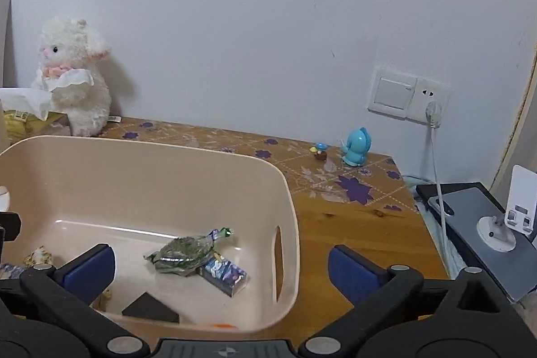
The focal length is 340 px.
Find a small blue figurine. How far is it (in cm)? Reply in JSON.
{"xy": [357, 145], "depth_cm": 57.6}
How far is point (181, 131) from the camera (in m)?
0.656
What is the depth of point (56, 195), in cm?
37.8
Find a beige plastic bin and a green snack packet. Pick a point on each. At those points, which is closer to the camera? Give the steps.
Beige plastic bin: pixel (79, 194), depth: about 37.8 cm
Green snack packet: pixel (184, 253), depth: about 33.9 cm
Comparison: 33.9 < 37.8
Closer: green snack packet
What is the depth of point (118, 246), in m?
0.372
